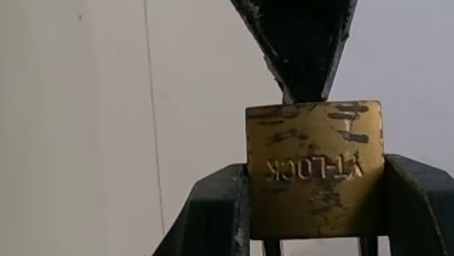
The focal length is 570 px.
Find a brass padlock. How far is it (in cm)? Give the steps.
Pixel: (314, 168)
Edge pixels: (313, 103), (318, 238)
Size in the image = sqrt((318 - 313)**2 + (238 - 103)**2) = 135 px
Physical size ~ 2.3 cm
Distance from the camera = focal length * physical size / size in the image = 570 * 2.3 / 135 = 9.7 cm
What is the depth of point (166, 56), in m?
0.38
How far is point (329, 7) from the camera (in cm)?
9.7
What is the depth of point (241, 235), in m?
0.08
